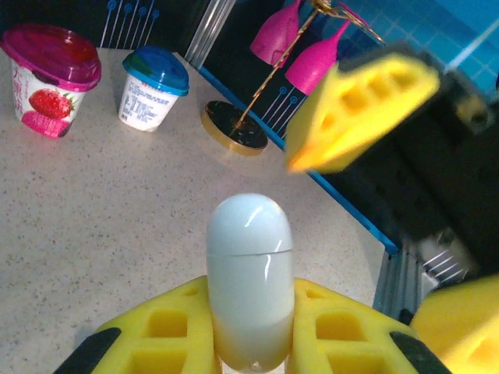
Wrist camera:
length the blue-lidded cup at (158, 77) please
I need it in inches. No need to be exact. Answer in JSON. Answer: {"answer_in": 5}
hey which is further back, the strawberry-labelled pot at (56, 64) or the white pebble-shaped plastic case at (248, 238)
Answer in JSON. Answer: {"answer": "strawberry-labelled pot"}
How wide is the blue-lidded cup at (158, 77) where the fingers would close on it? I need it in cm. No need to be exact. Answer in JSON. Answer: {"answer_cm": 9}
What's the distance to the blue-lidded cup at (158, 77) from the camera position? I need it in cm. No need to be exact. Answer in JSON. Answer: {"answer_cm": 43}
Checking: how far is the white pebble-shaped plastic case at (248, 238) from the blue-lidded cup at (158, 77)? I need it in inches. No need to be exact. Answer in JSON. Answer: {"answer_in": 17}
